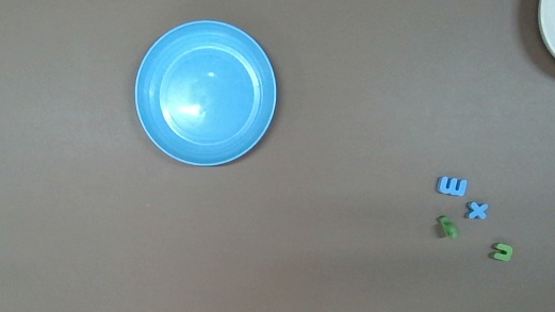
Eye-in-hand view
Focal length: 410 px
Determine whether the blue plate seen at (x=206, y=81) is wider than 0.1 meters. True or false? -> true
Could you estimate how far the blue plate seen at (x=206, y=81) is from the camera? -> 59.4 centimeters
